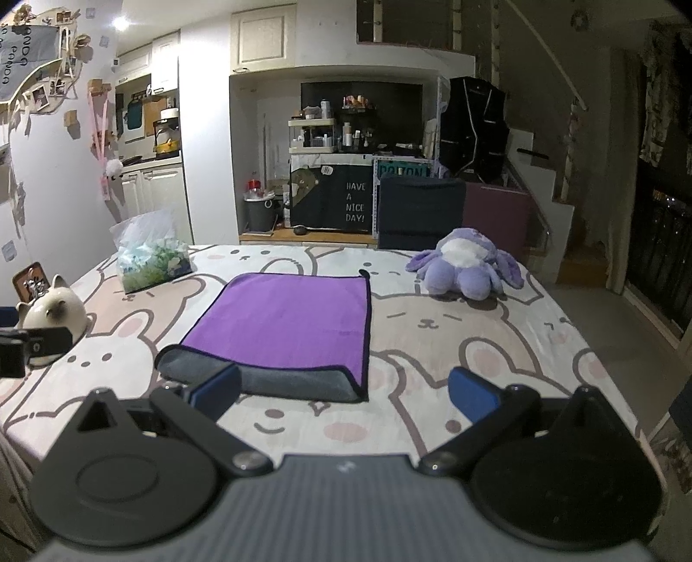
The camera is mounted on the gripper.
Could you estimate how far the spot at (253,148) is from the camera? approx. 2.309 m
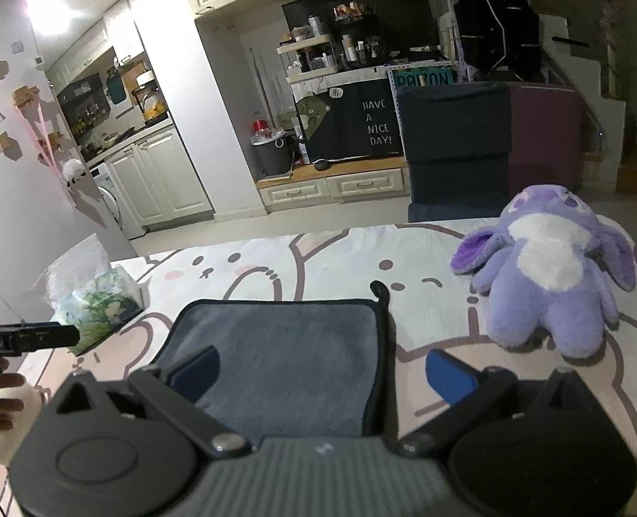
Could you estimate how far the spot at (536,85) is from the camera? approx. 1.134 m
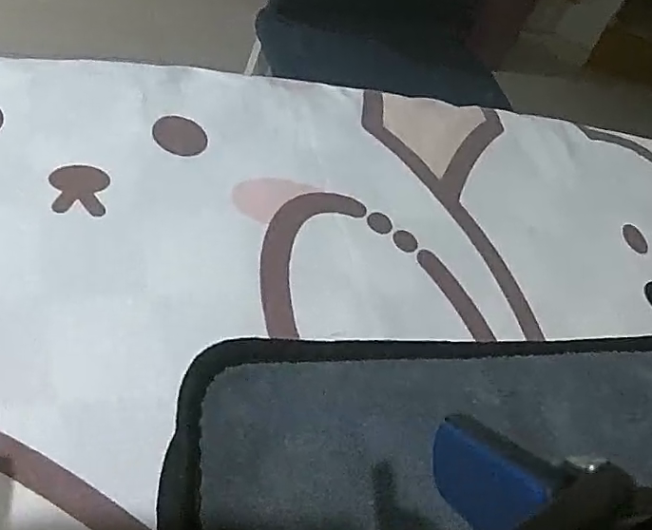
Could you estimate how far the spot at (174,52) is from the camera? approx. 1.555 m
